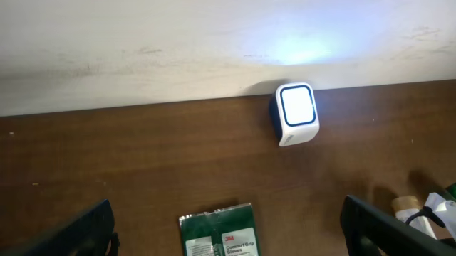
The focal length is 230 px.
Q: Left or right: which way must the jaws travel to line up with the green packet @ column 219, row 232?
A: left
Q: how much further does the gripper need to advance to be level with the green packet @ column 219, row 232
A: 23.6 centimetres
